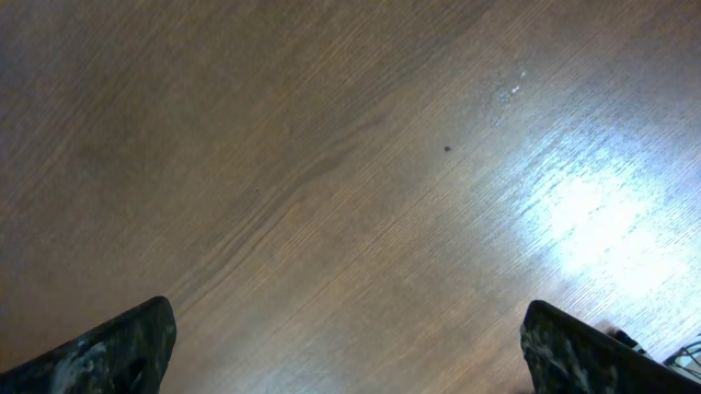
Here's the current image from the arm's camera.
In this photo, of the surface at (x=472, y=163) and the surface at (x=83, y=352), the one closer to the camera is the surface at (x=83, y=352).
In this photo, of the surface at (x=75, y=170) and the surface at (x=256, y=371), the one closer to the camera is the surface at (x=75, y=170).
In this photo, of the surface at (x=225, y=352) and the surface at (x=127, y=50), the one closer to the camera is the surface at (x=127, y=50).
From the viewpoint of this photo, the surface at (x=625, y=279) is 34.1 centimetres away.
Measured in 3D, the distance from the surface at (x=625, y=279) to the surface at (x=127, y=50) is 49.4 centimetres.
